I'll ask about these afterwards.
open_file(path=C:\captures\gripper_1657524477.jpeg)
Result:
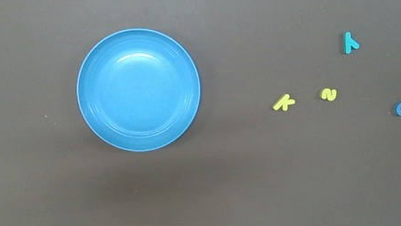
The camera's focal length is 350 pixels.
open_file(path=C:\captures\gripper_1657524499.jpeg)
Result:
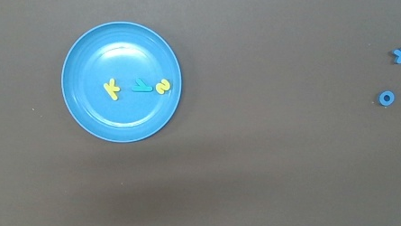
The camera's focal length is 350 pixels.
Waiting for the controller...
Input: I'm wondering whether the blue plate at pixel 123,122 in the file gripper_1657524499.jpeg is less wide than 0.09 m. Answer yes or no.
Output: no
